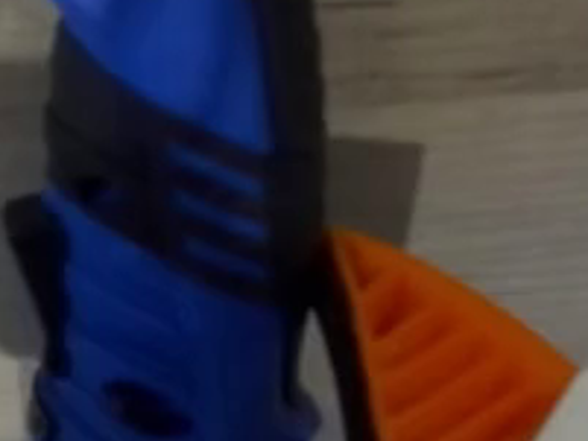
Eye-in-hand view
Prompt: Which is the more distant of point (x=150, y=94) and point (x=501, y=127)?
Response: point (x=501, y=127)

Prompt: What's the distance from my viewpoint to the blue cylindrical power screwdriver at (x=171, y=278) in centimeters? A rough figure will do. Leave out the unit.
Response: 15

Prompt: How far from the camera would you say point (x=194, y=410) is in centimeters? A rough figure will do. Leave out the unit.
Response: 18

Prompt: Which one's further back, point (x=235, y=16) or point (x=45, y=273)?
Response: point (x=45, y=273)

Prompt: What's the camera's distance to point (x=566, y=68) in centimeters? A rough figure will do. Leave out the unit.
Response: 19

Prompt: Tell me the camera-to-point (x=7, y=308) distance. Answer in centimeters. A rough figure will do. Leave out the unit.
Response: 20

